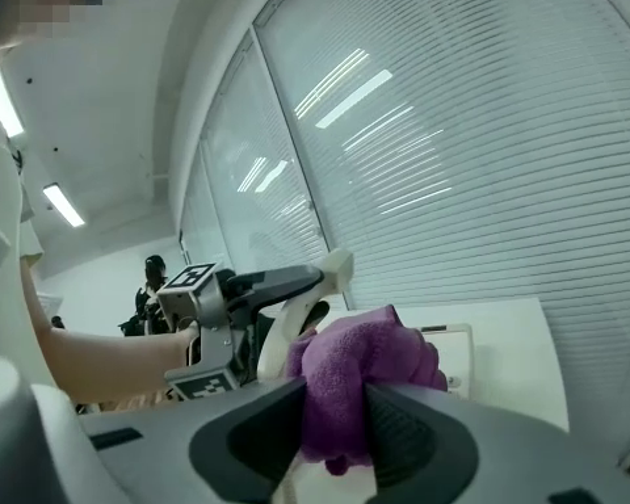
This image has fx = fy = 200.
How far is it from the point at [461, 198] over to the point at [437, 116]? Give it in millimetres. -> 227 mm
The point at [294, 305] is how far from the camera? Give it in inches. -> 8.4 in
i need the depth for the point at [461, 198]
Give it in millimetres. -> 428 mm
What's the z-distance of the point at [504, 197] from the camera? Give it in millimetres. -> 349 mm
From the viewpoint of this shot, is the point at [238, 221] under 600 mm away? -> no
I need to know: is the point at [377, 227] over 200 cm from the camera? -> no
